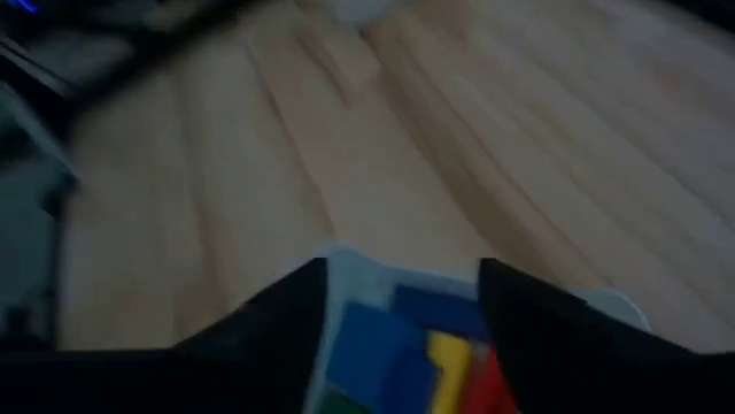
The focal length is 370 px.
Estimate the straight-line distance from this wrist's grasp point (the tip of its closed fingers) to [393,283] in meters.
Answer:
0.180

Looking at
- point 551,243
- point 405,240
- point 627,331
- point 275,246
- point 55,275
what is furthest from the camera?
point 55,275

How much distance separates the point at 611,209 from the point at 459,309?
13.9 centimetres

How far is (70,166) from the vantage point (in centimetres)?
55.8

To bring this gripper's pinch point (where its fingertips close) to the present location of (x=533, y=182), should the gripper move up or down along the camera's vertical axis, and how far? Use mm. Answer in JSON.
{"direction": "up", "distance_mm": 40}

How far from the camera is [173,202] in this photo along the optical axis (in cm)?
44.4

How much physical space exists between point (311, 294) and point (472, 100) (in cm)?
33.2

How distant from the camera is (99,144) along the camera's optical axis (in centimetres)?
56.1

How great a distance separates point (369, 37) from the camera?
47.0 centimetres

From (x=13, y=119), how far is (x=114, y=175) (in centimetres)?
31.0

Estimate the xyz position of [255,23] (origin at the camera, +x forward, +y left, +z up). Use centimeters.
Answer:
(57.7, 18.0, 28.7)

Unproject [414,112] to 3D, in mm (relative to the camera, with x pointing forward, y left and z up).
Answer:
(389, -44, 100)

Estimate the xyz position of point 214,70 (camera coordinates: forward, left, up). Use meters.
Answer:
(0.551, 0.233, 0.204)

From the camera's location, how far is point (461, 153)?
1.137ft

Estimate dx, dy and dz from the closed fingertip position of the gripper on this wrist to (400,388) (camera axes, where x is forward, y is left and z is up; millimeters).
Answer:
(130, -8, -97)

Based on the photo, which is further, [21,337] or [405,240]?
[21,337]

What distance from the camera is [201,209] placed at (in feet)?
1.386

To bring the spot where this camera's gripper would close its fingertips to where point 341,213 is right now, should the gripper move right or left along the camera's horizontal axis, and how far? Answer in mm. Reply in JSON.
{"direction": "left", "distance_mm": 39}

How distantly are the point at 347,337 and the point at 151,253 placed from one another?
27.9cm

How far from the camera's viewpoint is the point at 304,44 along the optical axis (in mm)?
509

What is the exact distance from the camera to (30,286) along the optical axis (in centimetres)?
45.1

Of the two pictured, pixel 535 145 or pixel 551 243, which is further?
pixel 535 145

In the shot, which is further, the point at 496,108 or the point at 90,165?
the point at 90,165

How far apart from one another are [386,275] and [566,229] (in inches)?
5.60

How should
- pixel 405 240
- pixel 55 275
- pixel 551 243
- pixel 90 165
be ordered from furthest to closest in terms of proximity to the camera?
pixel 90 165
pixel 55 275
pixel 405 240
pixel 551 243

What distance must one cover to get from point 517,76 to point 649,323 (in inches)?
9.60

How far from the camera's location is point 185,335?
35.1 cm
